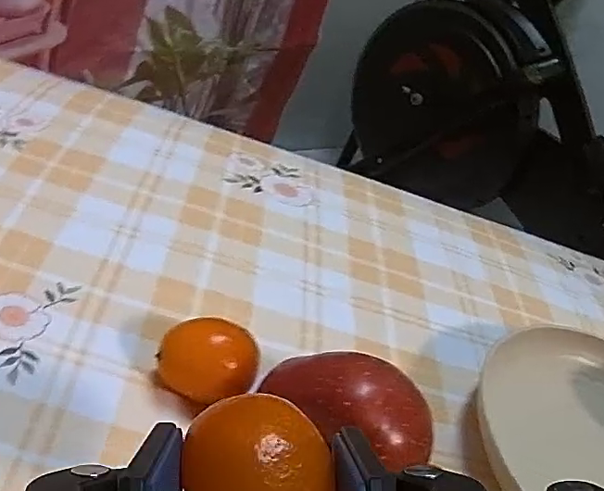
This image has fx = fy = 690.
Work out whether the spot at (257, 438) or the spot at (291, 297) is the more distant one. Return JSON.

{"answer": "spot at (291, 297)"}

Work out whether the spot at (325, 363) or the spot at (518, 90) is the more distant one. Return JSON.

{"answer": "spot at (518, 90)"}

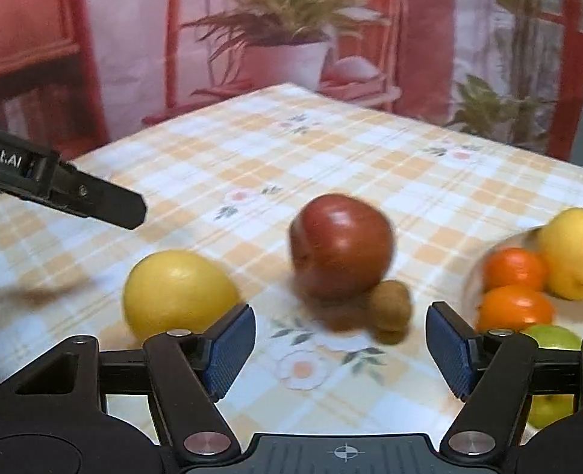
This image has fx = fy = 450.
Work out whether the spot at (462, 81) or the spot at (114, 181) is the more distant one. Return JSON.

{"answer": "spot at (462, 81)"}

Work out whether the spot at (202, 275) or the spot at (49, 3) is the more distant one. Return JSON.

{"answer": "spot at (49, 3)"}

